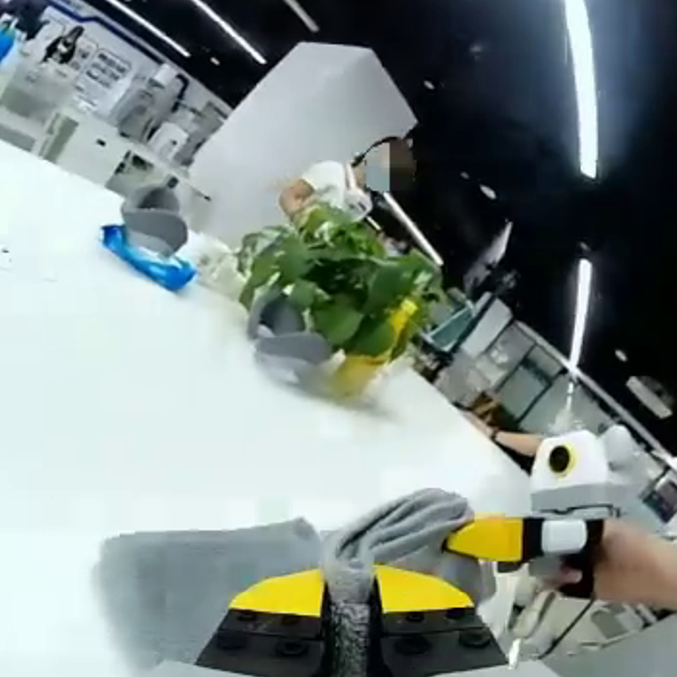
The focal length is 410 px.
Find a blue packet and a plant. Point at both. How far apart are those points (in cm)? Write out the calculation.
Blue packet: at (174, 270), depth: about 57.3 cm
Plant: at (328, 261), depth: about 65.6 cm
Difference across the image: about 24.0 cm
Depth difference = 65.6 - 57.3 = 8.3 cm
Distance = sqrt(difference across the image^2 + depth difference^2) = sqrt(24.0^2 + 8.3^2) = 25.4 cm
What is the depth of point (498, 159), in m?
3.393
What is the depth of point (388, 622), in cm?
7.5
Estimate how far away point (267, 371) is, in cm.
59.4
